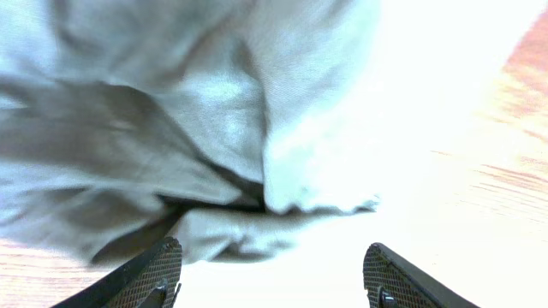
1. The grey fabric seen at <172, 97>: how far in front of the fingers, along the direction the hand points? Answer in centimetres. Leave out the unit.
8.6
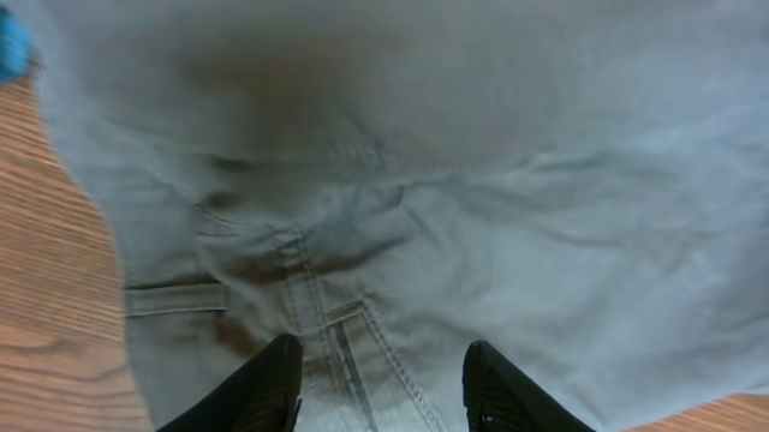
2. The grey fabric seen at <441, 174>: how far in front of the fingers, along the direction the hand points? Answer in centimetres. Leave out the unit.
12.3
